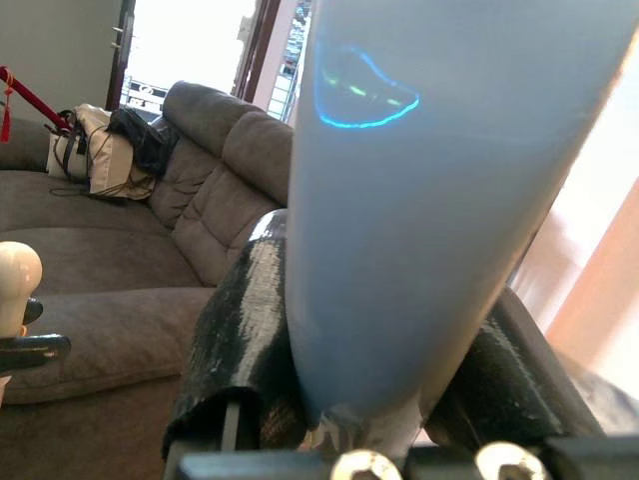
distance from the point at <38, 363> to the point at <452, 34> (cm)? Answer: 28.8 cm.
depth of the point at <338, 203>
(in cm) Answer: 7.0 cm.
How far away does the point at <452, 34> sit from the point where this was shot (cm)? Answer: 5.8 cm.
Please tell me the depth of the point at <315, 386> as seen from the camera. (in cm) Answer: 6.5 cm.
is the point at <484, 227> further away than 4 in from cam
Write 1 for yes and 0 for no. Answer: 0
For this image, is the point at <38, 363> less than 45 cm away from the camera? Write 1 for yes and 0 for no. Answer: 1
